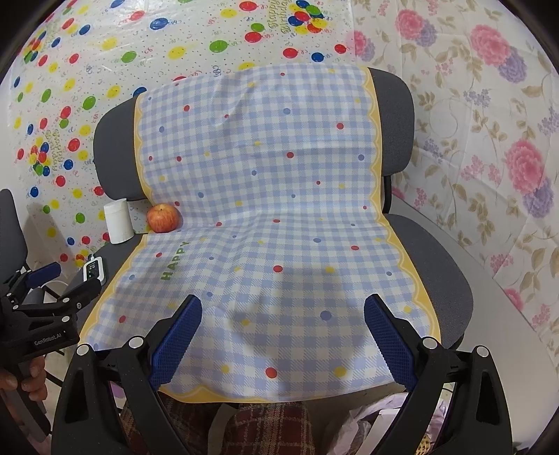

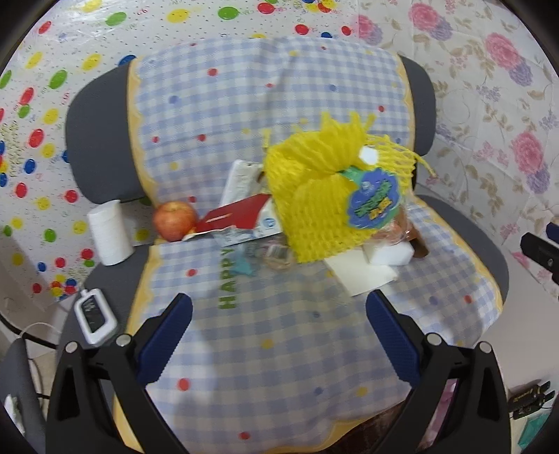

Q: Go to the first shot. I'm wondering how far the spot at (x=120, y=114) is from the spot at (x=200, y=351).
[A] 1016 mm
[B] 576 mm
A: [B] 576 mm
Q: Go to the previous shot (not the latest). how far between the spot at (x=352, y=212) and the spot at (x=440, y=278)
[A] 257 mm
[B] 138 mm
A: [A] 257 mm
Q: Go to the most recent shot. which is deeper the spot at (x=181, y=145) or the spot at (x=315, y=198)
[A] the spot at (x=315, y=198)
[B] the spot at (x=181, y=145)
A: [B] the spot at (x=181, y=145)
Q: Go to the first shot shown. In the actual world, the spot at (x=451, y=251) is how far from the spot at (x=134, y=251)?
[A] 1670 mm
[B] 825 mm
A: [B] 825 mm
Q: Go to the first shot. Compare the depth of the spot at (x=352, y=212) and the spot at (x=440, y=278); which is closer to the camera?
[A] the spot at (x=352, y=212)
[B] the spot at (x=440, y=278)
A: [B] the spot at (x=440, y=278)
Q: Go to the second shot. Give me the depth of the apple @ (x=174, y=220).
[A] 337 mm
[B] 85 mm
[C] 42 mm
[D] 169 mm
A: [A] 337 mm
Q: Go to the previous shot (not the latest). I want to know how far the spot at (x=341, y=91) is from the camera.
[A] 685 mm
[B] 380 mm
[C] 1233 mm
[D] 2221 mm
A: [B] 380 mm
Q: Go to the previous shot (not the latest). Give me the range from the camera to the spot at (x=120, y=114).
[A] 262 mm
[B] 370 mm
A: [B] 370 mm
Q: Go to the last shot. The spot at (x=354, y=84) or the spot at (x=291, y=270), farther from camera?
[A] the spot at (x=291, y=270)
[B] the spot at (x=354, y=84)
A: [B] the spot at (x=354, y=84)
